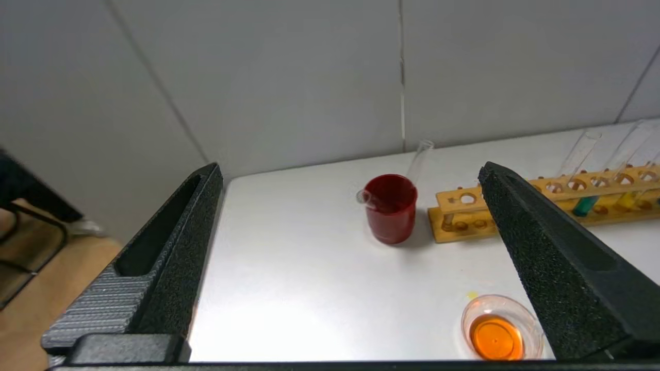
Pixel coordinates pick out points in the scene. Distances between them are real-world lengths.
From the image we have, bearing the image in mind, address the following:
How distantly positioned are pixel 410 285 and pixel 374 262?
6.6 centimetres

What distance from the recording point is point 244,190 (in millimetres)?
697

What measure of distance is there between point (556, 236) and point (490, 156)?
596 millimetres

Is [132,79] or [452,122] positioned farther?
[452,122]

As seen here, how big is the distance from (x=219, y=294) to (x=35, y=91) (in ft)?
1.60

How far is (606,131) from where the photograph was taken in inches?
23.93

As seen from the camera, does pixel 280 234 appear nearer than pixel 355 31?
No

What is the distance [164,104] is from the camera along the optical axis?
0.60 metres

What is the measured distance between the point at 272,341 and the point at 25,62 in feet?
1.98

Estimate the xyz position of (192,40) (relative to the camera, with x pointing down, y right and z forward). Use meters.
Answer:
(-0.222, -0.210, 0.517)

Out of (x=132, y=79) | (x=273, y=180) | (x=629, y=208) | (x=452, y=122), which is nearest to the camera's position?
(x=629, y=208)

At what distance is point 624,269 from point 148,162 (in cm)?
78.1

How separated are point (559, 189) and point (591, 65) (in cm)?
24.7

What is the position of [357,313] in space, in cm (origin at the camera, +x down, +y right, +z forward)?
(18.9, 4.5, 48.1)

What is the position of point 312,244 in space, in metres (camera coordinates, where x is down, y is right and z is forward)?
(0.106, -0.025, 0.574)

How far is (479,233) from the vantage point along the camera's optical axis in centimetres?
51.1

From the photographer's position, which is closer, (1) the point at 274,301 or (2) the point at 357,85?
(1) the point at 274,301

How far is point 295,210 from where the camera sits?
0.63m

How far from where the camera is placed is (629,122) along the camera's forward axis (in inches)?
24.11

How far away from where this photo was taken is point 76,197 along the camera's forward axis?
0.79m

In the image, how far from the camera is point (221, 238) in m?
0.62

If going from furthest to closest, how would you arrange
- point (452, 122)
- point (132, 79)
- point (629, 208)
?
point (452, 122)
point (132, 79)
point (629, 208)

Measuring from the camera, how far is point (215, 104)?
1.983 feet
